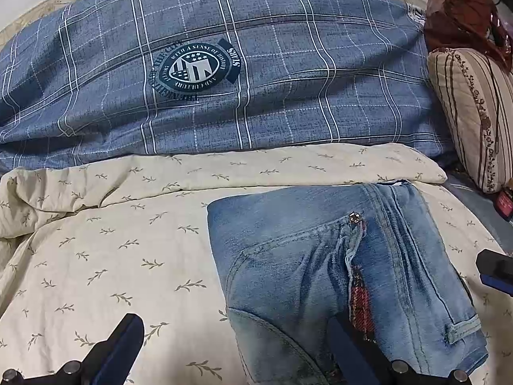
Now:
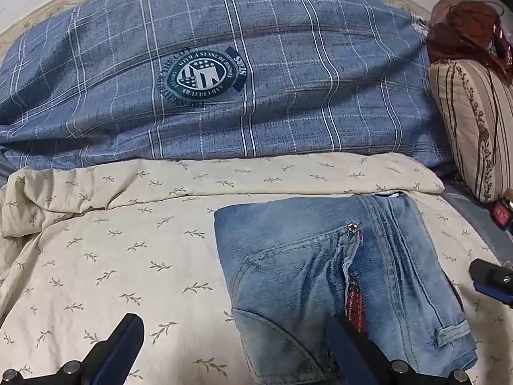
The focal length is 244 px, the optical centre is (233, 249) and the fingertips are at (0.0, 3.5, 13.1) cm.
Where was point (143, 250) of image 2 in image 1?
[135, 248]
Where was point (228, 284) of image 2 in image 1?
[222, 281]
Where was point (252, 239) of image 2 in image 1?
[246, 232]
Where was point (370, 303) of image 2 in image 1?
[376, 298]
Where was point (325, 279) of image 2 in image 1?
[326, 273]
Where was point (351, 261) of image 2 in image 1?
[354, 254]
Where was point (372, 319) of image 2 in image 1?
[379, 316]
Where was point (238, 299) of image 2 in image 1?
[231, 297]
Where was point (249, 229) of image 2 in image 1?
[244, 222]
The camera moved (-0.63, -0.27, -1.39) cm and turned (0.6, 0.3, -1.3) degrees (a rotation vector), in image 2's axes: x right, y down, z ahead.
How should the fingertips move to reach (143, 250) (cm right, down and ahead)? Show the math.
Match in image 1: (135, 248)
Lens distortion: small
Corrected for the turn = (135, 248) rotated by (-0.6, -0.3, 1.3) degrees = (134, 248)
Disparity in x = 134 - 143 = -9 px, too small to triangulate
Estimated depth ≈ 27.3 cm
Right of the camera ≈ -10.6 cm
Down from the camera ≈ 0.2 cm
From the fingertips = (right, down, depth) - fingertips = (-10.6, 0.2, 27.3) - (0.0, 3.5, 13.1) = (-10.6, -3.3, 14.2) cm
Between the fingers? no
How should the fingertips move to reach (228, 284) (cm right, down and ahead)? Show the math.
Match in image 1: (222, 281)
Lens distortion: small
Corrected for the turn = (222, 281) rotated by (-0.6, -0.3, 1.3) degrees = (220, 283)
Disparity in x = 220 - 228 = -8 px, too small to triangulate
Estimated depth ≈ 20.4 cm
Right of the camera = (x - centre x) · depth / focal length = (228 - 233) · 20.4 / 244 = -0.4 cm
Down from the camera = (y - centre y) · depth / focal length = (284 - 249) · 20.4 / 244 = 2.9 cm
From the fingertips = (right, down, depth) - fingertips = (-0.4, 2.9, 20.4) - (0.0, 3.5, 13.1) = (-0.4, -0.6, 7.3) cm
Between the fingers? no
